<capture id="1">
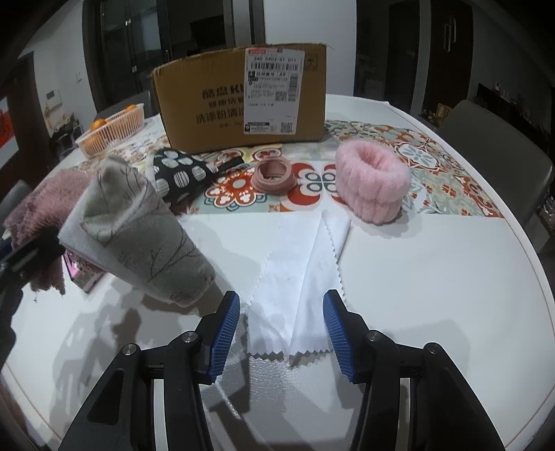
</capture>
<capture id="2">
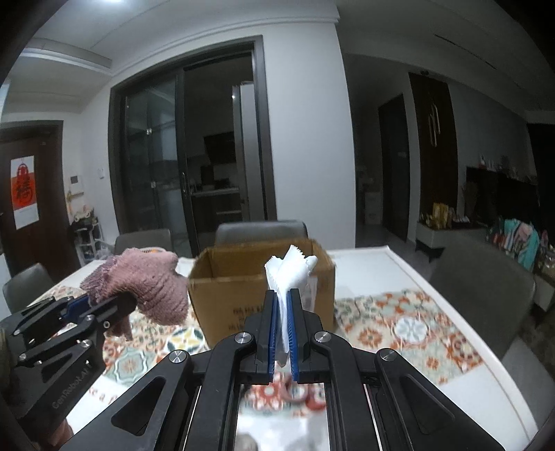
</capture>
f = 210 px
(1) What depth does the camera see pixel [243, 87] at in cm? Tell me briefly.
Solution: The camera is 144.9 cm from pixel [243, 87].
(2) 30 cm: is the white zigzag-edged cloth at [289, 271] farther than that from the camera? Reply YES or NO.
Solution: NO
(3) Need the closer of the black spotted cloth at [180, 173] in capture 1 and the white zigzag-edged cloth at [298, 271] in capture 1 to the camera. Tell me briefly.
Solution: The white zigzag-edged cloth is in front.
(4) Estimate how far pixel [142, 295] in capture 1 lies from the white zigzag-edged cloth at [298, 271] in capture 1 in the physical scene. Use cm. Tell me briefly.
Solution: Around 12.4 cm.
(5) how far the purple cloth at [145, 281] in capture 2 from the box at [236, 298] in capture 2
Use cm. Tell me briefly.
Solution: It comes to 18.9 cm.
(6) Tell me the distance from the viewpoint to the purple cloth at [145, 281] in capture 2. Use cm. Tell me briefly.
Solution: About 13.4 cm.
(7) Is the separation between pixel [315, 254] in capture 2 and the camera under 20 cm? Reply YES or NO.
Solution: NO
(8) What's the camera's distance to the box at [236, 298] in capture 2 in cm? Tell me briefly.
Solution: Its depth is about 31.1 cm.
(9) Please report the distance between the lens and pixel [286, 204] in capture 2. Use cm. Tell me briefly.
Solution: The depth is 152.3 cm.
